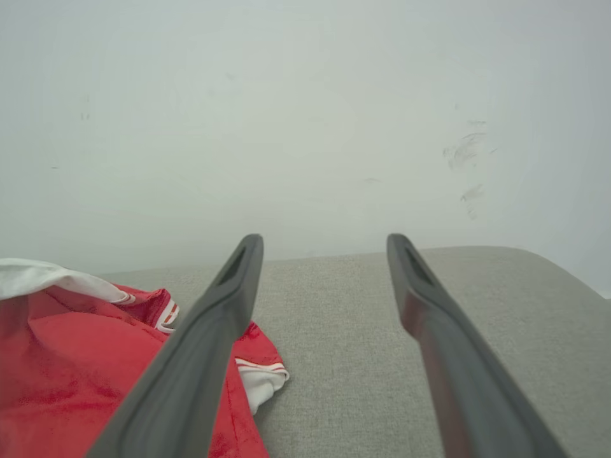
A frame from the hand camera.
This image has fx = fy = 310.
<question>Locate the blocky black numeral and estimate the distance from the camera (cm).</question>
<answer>There isn't a blocky black numeral in this view.</answer>
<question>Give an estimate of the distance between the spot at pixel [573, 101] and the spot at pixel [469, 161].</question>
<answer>The vector from the spot at pixel [573, 101] to the spot at pixel [469, 161] has a length of 22.3 centimeters.</answer>
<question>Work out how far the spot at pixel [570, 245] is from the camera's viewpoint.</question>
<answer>Relative to the camera, the spot at pixel [570, 245] sits at a depth of 65.9 centimeters.</answer>
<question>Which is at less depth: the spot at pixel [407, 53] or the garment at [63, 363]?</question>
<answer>Out of the spot at pixel [407, 53] and the garment at [63, 363], closest to the camera is the garment at [63, 363].</answer>
